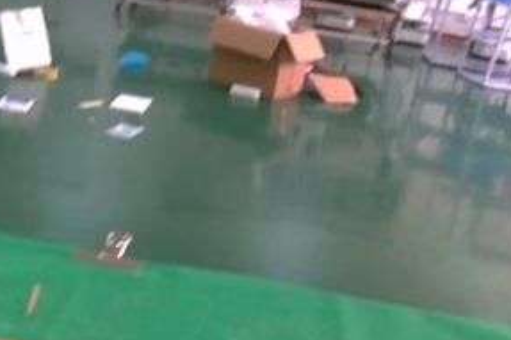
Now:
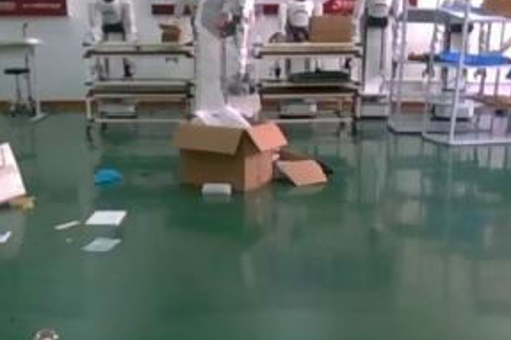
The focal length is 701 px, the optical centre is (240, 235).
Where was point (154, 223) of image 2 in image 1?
[176, 116]
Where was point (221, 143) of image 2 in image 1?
[258, 45]
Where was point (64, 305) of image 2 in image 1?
[79, 186]
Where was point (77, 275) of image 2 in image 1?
[94, 157]
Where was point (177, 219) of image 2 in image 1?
[199, 116]
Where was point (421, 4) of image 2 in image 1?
out of view
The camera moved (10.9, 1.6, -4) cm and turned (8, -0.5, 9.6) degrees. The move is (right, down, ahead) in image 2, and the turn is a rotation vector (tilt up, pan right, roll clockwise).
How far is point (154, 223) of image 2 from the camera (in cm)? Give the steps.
In image 1: (176, 116)
Lens distortion: small
With the camera's turn undone = (176, 116) rotated by (-8, 0.5, -9.6) degrees = (172, 226)
Parallax in x = 172 - 154 = 18 px
Pixels from centre = 172 - 240 = -68 px
Depth = (focal length * move right - pixels from centre * move ahead) / parallax = (701 * 10.9 - (-68) * (-4)) / 18 = (7640.9 - 272) / 18 = 7368.9 / 18 = 409.4 cm
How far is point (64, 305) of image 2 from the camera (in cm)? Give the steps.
In image 1: (79, 186)
Lens distortion: small
With the camera's turn undone = (79, 186) rotated by (-8, 0.5, -9.6) degrees = (87, 311)
Parallax in x = 87 - 64 = 23 px
Pixels from centre = 87 - 240 = -153 px
Depth = (focal length * move right - pixels from centre * move ahead) / parallax = (701 * 10.9 - (-153) * (-4)) / 23 = (7640.9 - 612) / 23 = 7028.9 / 23 = 305.6 cm
